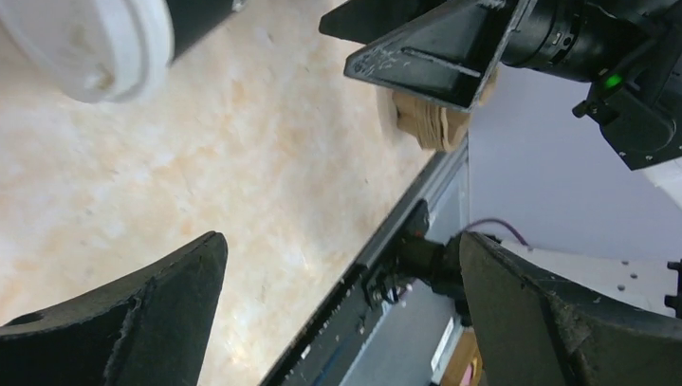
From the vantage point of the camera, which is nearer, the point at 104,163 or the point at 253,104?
the point at 104,163

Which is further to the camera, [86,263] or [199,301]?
[86,263]

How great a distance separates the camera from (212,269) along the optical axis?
13.4 centimetres

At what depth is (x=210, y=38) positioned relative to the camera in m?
0.294

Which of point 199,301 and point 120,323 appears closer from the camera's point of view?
point 120,323

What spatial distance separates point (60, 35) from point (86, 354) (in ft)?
0.529

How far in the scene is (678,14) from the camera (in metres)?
0.249

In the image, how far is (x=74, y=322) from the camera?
7.0 cm

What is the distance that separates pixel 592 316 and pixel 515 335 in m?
0.031

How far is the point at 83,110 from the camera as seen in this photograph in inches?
9.22

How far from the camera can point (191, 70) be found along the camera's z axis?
11.27 inches

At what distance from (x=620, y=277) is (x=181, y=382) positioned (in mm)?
481

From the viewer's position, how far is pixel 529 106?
0.716 m

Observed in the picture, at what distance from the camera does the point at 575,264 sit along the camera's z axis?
0.482 metres

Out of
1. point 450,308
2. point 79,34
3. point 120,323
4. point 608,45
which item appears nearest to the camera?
point 120,323

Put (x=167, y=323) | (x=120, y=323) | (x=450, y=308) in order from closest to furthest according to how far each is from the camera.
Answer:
(x=120, y=323)
(x=167, y=323)
(x=450, y=308)

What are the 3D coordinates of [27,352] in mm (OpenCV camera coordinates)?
(-43, 22, 56)

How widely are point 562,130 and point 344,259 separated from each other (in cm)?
46.7

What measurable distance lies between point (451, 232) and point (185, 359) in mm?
792

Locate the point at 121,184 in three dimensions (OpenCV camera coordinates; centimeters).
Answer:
(-14.1, -0.6, 26.2)

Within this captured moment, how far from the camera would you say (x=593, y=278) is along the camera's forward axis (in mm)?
453

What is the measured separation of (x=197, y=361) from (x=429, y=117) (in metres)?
0.428

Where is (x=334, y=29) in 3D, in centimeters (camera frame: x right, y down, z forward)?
(-0.5, -12.4, 30.9)
